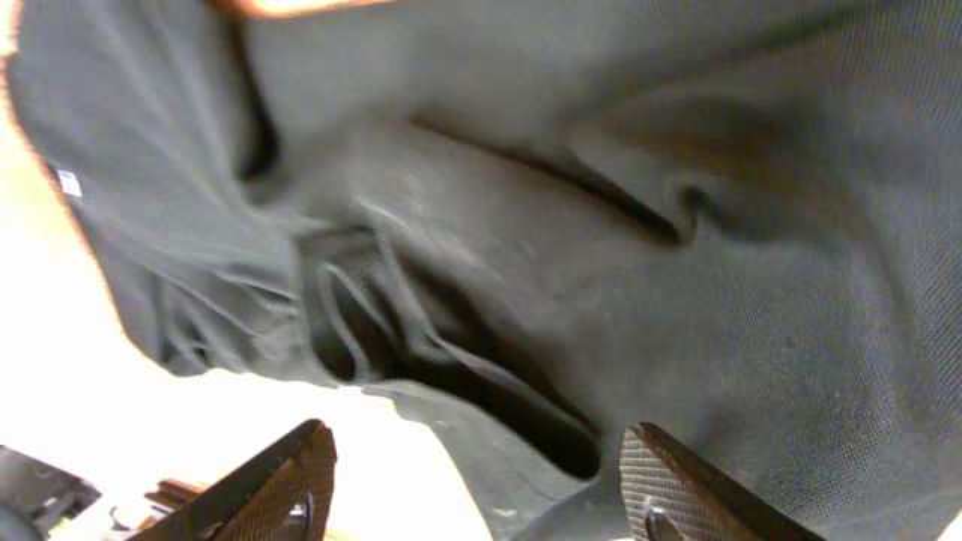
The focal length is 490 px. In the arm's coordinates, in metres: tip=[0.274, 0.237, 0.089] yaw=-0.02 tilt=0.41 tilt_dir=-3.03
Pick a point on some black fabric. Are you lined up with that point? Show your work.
Black fabric: pixel (562, 217)
Spot straight below the gripper: (560, 296)
Gap right in the picture ~ 0.000 m
Gap up in the picture ~ 0.027 m
Picture right, in the arm's axes = (cos(yaw), sin(yaw)) = (cos(-0.02), sin(-0.02)) = (1.000, -0.020)
Picture up, in the arm's axes = (-sin(yaw), cos(yaw)) = (0.020, 1.000)
Move = gap right * picture right + gap up * picture up = 0.000 * (1.000, -0.020) + 0.027 * (0.020, 1.000) = (0.001, 0.027) m
New position = tip + move = (0.274, 0.237) + (0.001, 0.027) = (0.275, 0.264) m
Distance to move = sqrt(0.001**2 + 0.027**2) = 0.027 m
Lined up (within 0.02 m)? 0.027 >= 0.02, so no
